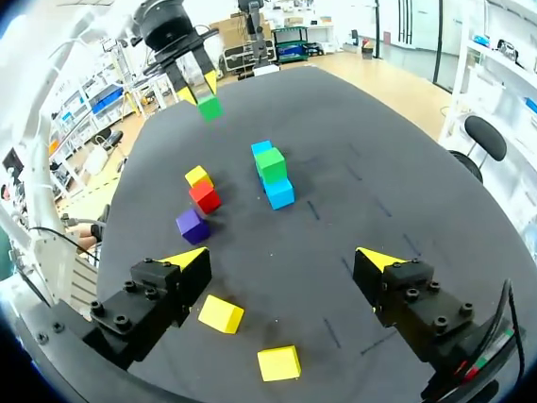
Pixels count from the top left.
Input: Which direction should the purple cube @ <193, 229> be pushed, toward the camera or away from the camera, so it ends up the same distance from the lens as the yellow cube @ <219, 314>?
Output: Toward the camera
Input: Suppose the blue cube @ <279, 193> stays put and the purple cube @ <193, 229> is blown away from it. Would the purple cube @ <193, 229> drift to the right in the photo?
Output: No
